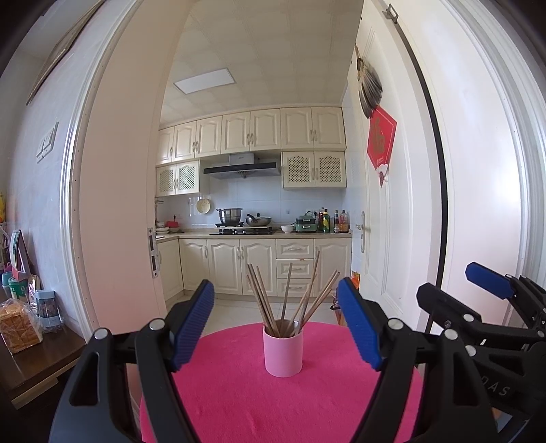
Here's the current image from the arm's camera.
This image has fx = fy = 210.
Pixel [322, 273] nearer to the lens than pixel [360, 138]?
No
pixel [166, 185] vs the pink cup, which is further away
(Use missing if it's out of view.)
pixel [166, 185]
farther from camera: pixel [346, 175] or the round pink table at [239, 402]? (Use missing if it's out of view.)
pixel [346, 175]
